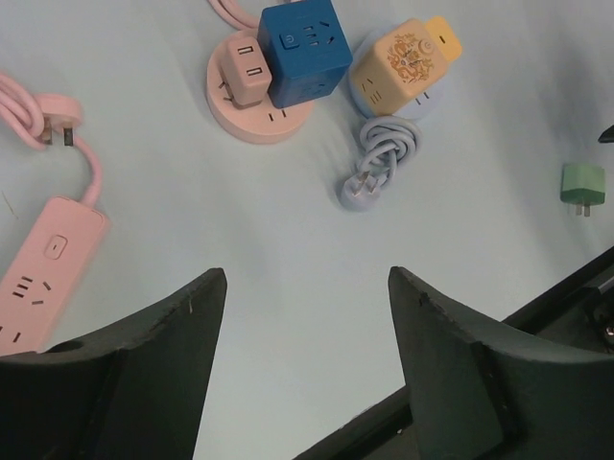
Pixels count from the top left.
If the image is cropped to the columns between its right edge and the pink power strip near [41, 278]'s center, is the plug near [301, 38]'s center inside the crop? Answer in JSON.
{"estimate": "yes"}
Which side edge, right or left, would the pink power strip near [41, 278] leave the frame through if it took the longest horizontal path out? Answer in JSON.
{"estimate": "right"}
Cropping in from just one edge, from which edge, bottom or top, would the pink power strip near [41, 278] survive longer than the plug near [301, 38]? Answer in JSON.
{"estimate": "top"}
